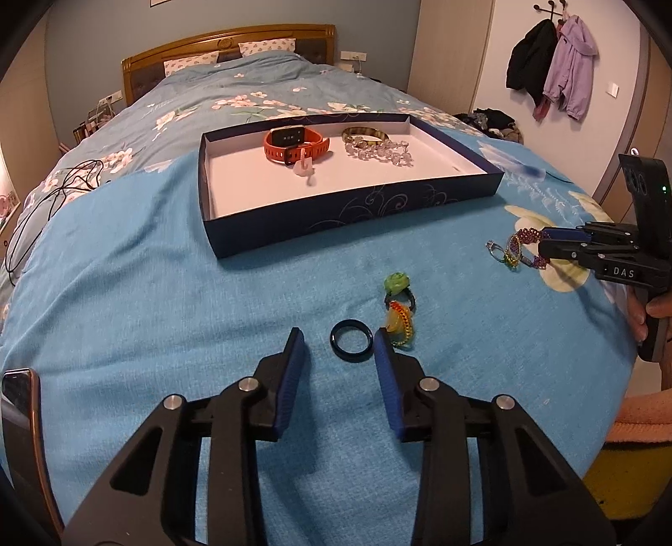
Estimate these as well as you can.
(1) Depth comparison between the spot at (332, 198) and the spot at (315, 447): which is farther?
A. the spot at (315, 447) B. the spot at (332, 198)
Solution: B
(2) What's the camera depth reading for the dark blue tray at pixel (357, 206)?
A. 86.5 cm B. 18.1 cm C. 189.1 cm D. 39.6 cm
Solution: B
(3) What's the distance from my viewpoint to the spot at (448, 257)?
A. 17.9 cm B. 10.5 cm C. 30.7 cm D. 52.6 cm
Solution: A
